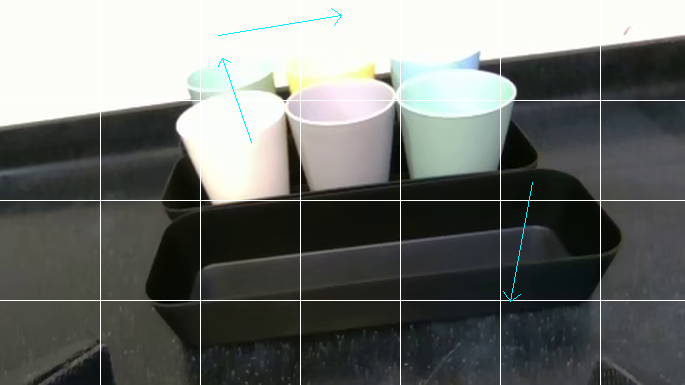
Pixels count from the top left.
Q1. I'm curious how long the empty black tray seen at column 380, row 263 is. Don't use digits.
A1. eleven inches

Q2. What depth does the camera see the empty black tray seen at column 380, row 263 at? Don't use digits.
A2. thirteen inches

